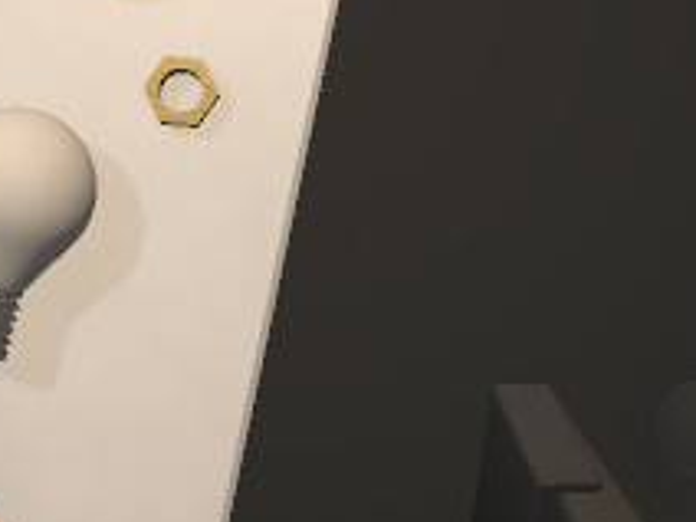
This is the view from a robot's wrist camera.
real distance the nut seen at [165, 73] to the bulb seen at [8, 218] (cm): 5.5
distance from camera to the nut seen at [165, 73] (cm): 24.5
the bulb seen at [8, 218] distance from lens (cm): 21.6
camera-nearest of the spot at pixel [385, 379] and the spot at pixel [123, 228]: spot at pixel [123, 228]
